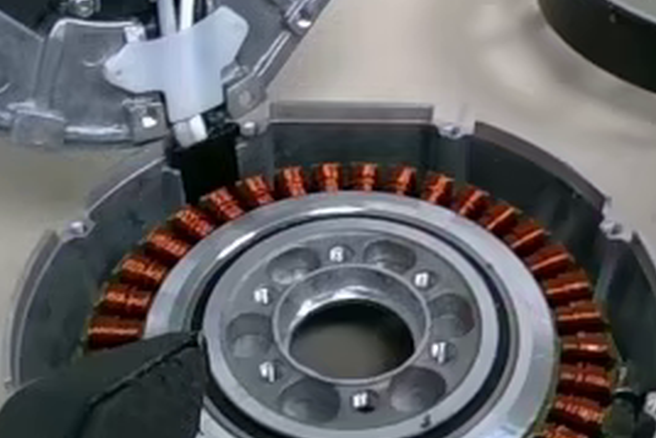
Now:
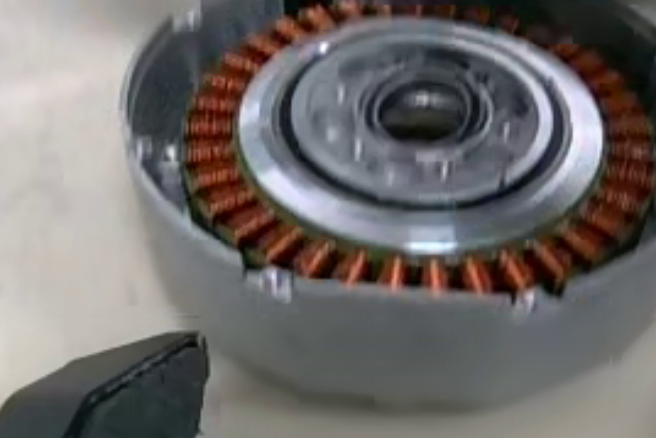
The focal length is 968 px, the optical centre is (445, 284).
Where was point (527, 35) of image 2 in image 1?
[454, 205]
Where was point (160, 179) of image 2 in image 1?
out of view
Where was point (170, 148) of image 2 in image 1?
hidden
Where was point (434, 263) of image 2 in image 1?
out of view
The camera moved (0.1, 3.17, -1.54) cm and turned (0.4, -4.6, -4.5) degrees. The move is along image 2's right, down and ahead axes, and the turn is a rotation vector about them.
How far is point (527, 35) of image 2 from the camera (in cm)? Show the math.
Same point in image 1: (454, 205)
Lens distortion: small
Corrected for the turn = (454, 205) rotated by (-0.4, 4.6, 4.5) degrees = (538, 215)
Parallax in y = 215 − 35 = 180 px
Pixels from centre = 215 − 284 = -69 px
Depth = (focal length × move down − pixels from centre × move ahead) / parallax = (968 × 3.17 − (-69) × (-1.54)) / 180 = (3068.56 − 106.26) / 180 = 2962.3 / 180 = 16.5 cm
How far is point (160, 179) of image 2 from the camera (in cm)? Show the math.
Same point in image 1: out of view, so can't triangulate
Estimated depth ≈ 13.8 cm
